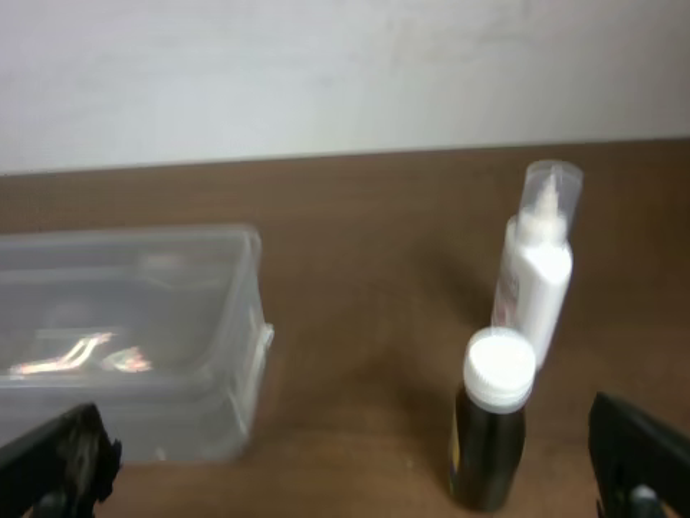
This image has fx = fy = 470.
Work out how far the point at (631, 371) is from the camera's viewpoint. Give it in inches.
Around 12.8 in
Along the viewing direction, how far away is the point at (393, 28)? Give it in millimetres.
Around 529 mm
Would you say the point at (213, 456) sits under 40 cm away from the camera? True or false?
True
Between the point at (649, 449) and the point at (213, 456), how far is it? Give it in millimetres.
Around 275 mm
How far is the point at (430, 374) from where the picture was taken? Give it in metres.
Around 0.337 m
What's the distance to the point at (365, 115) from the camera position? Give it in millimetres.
Around 593 mm
